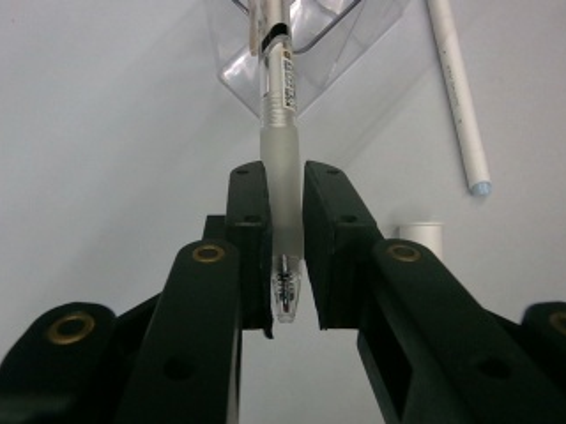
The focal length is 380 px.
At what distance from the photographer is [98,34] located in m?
0.25

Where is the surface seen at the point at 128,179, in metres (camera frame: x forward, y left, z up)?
(0.239, 0.099, 0.021)

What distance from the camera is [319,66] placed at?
0.628 feet

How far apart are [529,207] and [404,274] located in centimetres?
23.2

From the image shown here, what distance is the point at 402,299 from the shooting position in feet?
0.22

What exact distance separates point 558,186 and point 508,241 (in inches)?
2.01

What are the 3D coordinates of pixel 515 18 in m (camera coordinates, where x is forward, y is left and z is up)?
(0.275, -0.161, 0.134)

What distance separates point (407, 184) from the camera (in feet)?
0.83

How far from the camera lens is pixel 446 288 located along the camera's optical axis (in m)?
0.07

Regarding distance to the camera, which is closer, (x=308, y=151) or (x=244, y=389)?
(x=244, y=389)

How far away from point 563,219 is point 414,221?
98 mm

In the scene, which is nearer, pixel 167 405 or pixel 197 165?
pixel 167 405

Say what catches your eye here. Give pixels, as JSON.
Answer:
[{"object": "organizer", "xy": [326, 53]}, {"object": "pen", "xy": [278, 113]}]

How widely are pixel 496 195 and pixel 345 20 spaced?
0.17m

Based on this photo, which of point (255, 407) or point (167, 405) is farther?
point (255, 407)

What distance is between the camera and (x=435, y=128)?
260 mm

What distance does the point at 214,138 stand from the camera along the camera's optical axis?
0.25 meters

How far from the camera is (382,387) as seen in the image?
0.07m
